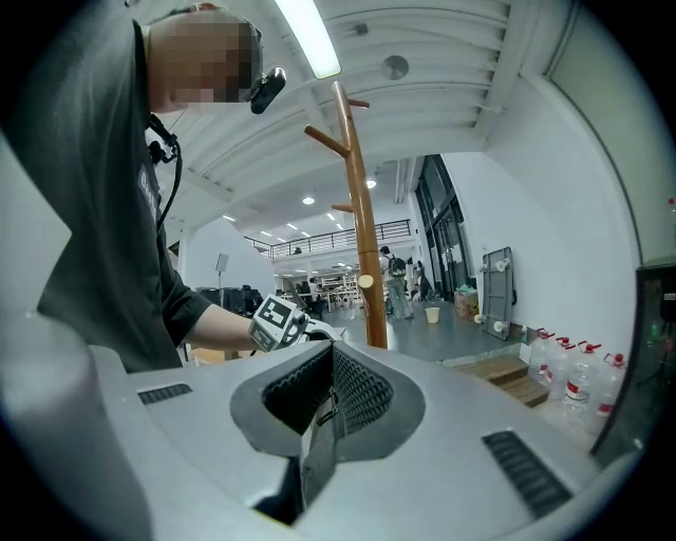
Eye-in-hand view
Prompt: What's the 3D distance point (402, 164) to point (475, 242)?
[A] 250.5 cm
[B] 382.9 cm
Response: B

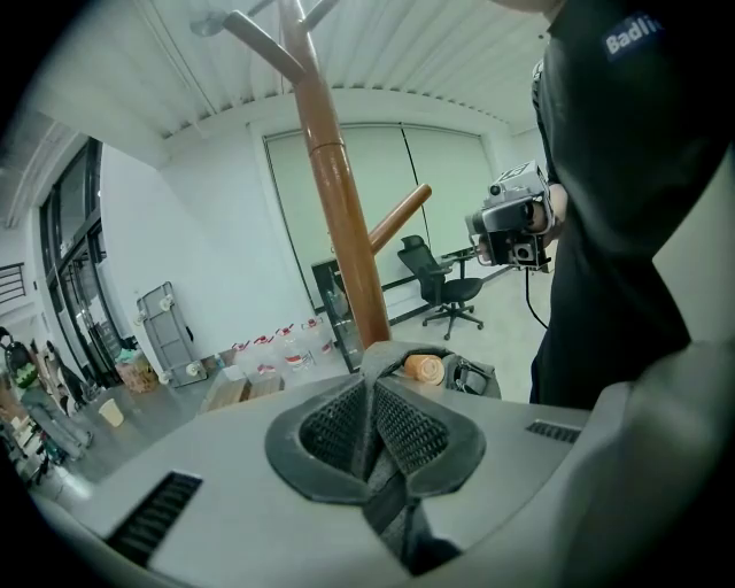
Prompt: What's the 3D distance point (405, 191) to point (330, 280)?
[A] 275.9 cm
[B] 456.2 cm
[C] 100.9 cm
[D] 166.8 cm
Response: D

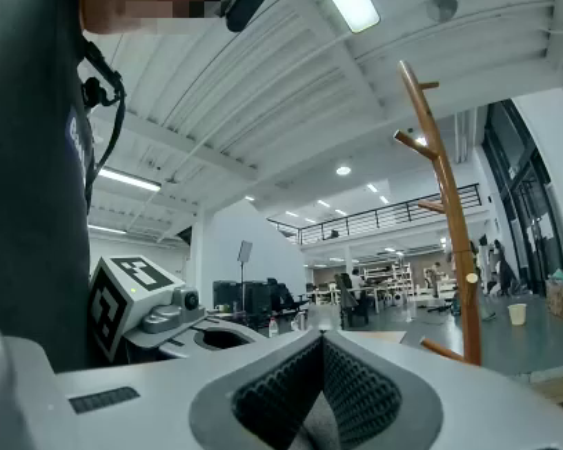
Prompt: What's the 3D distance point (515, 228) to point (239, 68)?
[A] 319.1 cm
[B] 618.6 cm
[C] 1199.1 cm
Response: B

